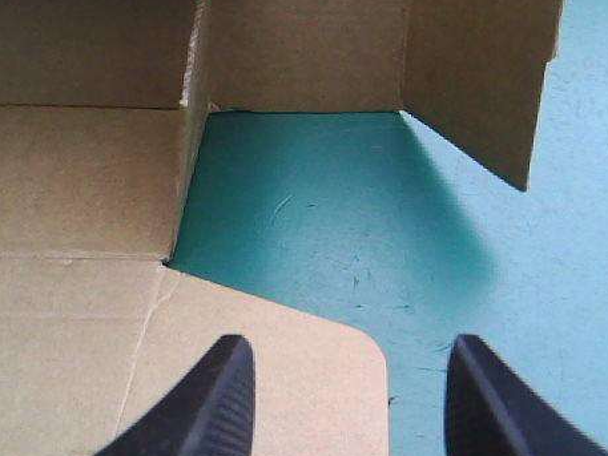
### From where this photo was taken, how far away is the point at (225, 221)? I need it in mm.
About 307 mm from the camera.

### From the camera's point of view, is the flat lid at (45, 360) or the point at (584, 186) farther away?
The point at (584, 186) is the farther one.

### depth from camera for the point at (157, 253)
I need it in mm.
About 297 mm.

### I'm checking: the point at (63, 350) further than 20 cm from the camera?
Yes

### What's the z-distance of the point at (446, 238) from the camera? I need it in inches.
I'd say 11.7 in.

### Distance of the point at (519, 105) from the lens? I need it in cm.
I'd estimate 25.3 cm.

